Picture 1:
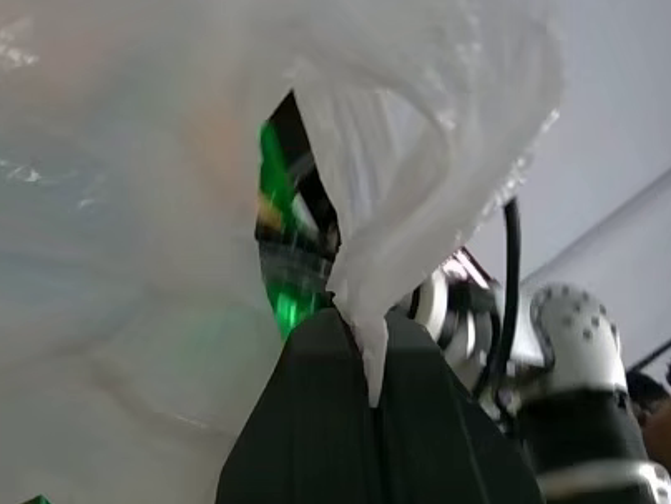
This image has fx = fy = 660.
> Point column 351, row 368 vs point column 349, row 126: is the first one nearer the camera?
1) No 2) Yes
2
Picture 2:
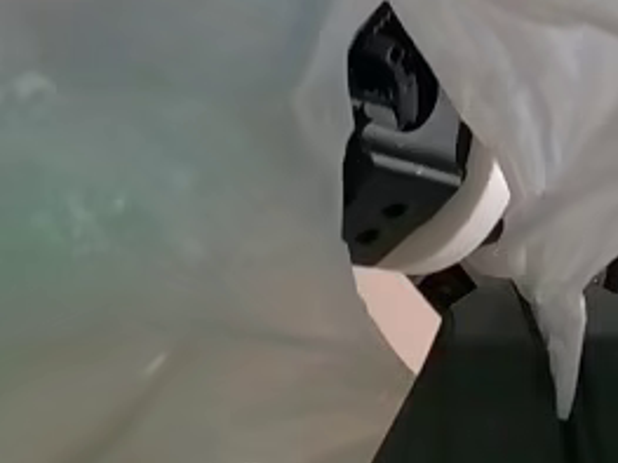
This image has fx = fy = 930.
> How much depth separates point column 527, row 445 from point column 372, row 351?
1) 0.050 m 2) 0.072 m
1
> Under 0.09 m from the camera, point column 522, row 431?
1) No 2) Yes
2
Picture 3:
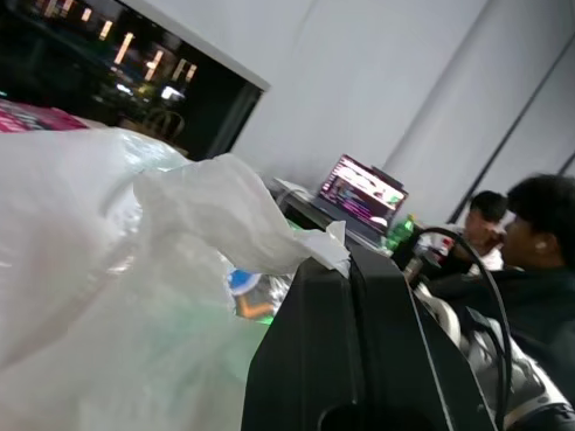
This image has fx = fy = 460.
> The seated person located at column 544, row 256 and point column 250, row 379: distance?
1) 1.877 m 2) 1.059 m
2
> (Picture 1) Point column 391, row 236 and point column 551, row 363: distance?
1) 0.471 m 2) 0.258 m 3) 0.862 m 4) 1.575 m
2
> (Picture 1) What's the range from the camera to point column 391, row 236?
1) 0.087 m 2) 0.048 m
1
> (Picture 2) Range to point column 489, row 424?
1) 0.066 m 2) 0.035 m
1
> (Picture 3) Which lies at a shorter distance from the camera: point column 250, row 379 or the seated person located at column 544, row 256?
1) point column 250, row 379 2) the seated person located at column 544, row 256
1
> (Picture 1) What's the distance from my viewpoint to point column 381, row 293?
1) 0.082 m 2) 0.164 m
1
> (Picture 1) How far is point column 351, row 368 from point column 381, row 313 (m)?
0.009 m.
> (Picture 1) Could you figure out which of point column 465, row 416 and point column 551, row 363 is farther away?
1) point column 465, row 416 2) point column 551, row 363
2
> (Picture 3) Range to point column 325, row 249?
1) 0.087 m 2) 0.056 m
1
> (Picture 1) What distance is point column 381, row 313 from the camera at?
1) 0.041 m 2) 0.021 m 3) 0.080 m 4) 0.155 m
3
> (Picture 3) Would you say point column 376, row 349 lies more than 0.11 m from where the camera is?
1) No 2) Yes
1
